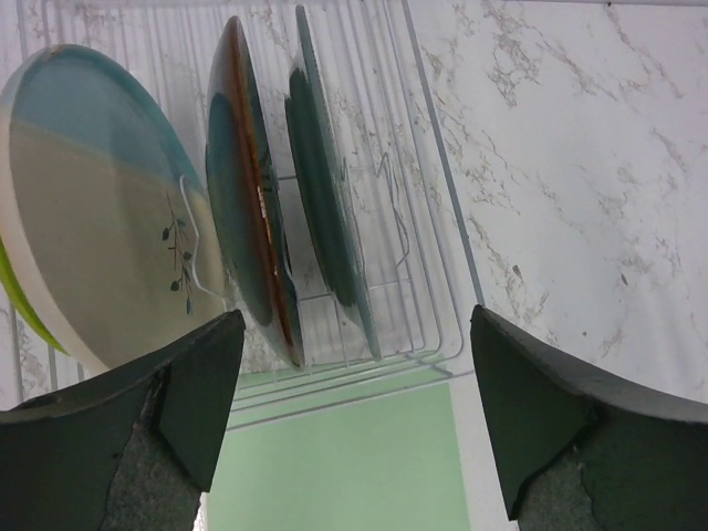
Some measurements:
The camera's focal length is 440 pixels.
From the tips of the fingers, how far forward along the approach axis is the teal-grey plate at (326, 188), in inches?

2.7

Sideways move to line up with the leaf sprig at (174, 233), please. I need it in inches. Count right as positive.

-5.3

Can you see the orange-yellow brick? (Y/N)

N.

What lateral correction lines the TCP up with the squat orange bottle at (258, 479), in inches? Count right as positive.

No squat orange bottle visible.

